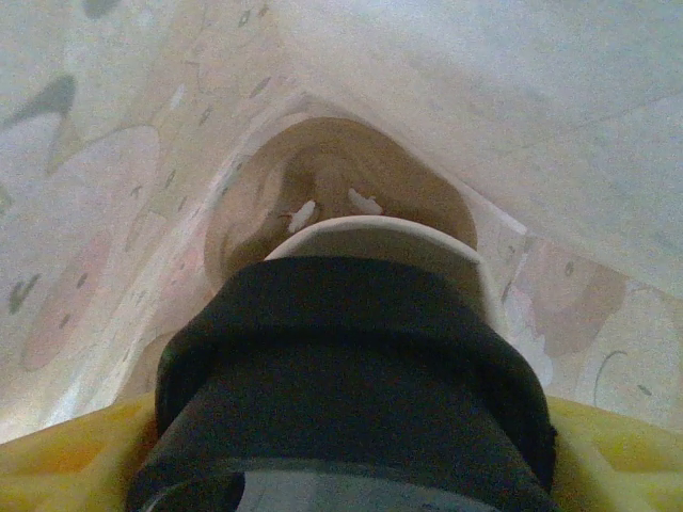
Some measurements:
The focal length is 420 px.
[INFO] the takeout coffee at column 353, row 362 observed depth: 65 mm
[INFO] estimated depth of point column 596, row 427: 72 mm
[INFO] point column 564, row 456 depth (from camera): 70 mm
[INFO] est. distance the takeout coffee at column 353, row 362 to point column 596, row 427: 45 mm
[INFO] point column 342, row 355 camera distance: 66 mm
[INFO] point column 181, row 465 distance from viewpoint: 54 mm
